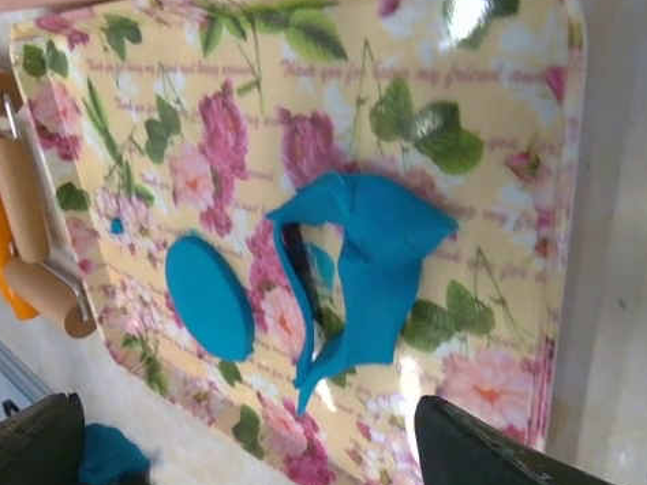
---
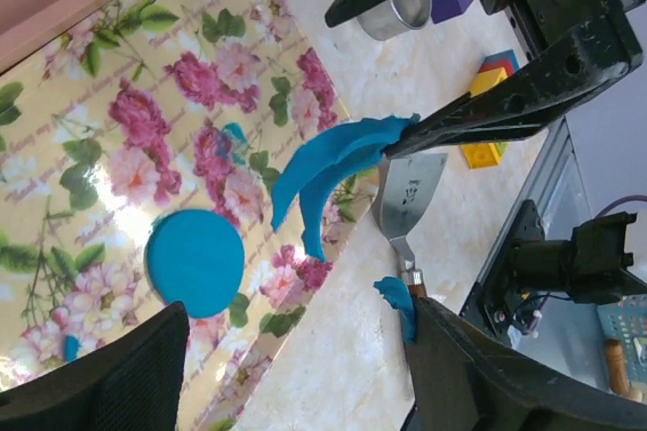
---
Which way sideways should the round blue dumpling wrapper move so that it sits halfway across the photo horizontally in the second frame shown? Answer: Right.
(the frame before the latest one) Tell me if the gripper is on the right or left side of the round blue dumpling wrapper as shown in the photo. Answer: Right.
